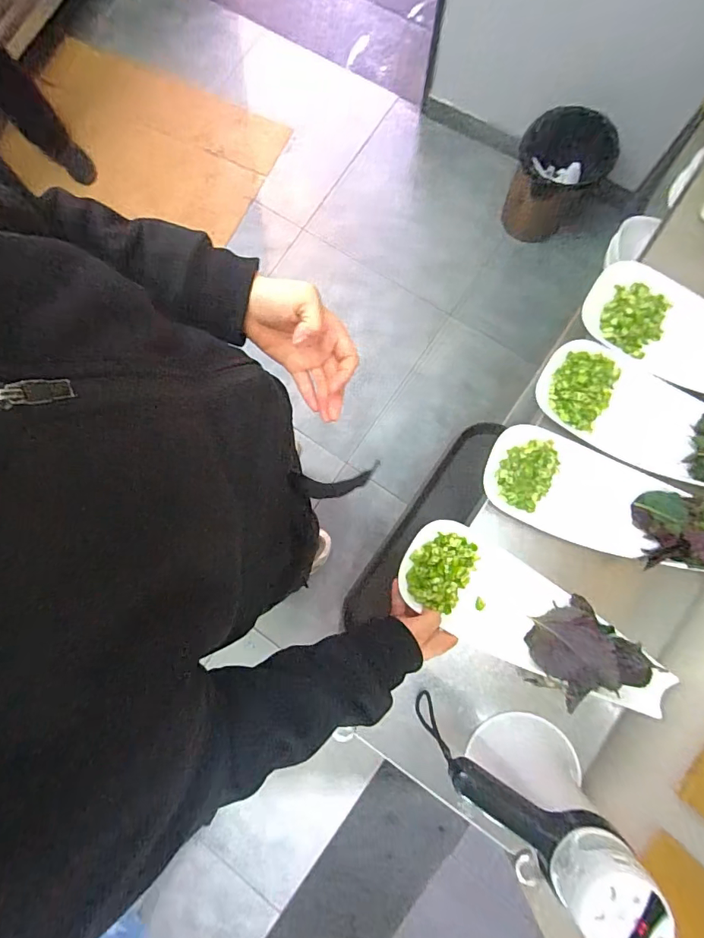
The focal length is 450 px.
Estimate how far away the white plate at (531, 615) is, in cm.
56.4
